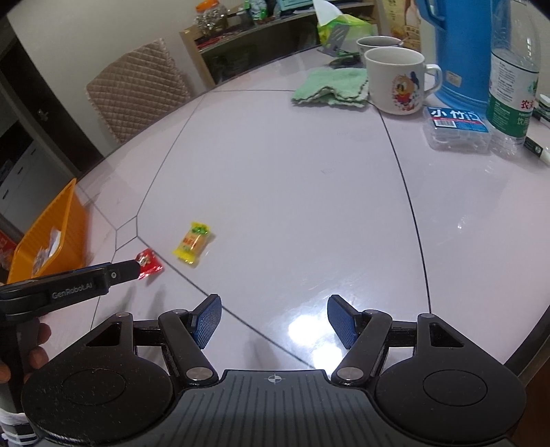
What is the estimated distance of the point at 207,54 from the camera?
107.3 cm

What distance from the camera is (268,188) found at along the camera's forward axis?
297 millimetres

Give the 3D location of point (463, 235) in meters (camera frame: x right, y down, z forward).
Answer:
(0.177, -0.002, 0.195)

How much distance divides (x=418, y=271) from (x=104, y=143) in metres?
1.635

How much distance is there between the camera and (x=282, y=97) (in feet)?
1.392

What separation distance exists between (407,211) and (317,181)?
106 millimetres

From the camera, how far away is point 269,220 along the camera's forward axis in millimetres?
272

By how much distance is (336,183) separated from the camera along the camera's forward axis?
0.273 meters

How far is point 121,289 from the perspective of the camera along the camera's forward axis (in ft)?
0.933

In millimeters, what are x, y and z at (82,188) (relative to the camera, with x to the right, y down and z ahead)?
(-496, -125, 516)

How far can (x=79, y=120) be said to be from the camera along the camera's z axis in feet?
3.362

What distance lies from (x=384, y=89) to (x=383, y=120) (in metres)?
0.047

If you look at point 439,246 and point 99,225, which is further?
point 99,225

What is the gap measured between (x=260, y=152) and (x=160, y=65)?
975 millimetres

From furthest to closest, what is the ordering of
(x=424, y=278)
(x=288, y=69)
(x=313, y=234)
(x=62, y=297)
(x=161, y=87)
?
(x=161, y=87) > (x=288, y=69) > (x=313, y=234) > (x=424, y=278) > (x=62, y=297)

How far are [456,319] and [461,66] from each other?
1.084 ft

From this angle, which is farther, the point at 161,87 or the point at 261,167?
the point at 161,87

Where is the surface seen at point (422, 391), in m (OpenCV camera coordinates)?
(0.035, 0.036, 0.045)

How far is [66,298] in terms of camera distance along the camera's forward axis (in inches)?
5.19

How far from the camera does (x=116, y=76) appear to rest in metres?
0.826

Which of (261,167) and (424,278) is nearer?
(424,278)

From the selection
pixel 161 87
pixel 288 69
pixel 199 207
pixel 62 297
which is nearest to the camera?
pixel 62 297

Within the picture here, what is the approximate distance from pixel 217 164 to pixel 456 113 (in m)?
0.341
